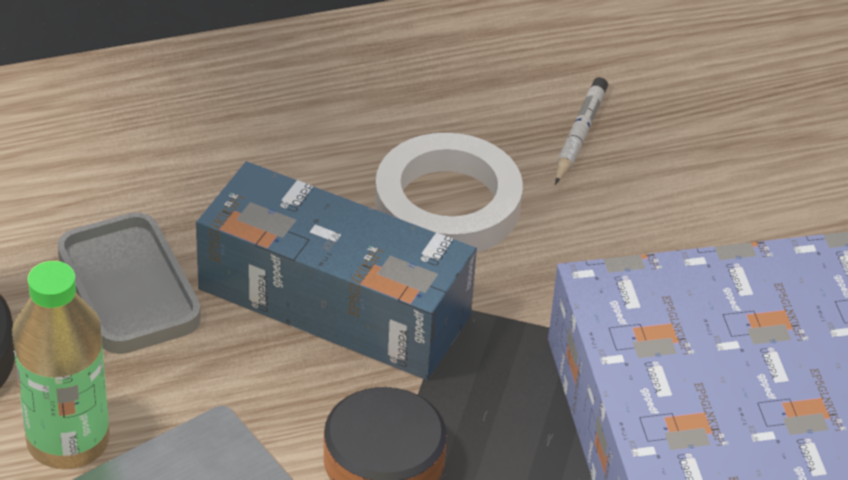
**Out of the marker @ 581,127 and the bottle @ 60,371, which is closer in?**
the bottle

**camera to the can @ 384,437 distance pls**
1.57 metres

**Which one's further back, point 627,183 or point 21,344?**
point 627,183

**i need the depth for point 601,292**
1.61 metres

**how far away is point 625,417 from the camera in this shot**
1.53 metres

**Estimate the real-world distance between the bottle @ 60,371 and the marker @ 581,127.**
0.52 metres

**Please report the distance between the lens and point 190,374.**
1.65 metres

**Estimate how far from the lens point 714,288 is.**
1.62 metres

